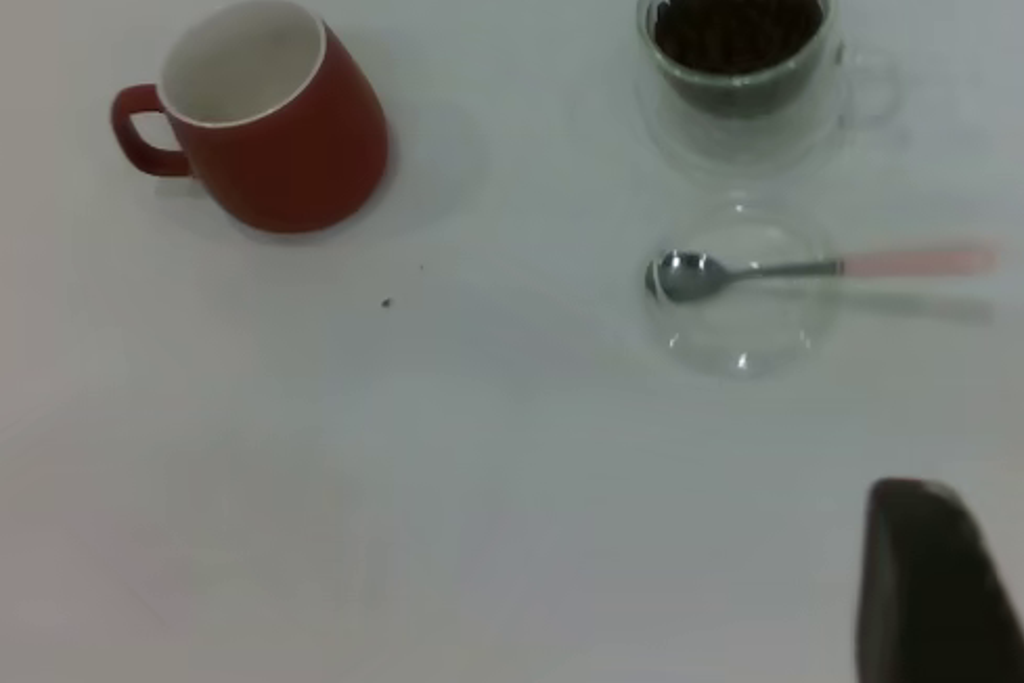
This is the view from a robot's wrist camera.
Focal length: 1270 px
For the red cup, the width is 0.110 meters.
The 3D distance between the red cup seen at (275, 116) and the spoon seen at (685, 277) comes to 0.193 meters.
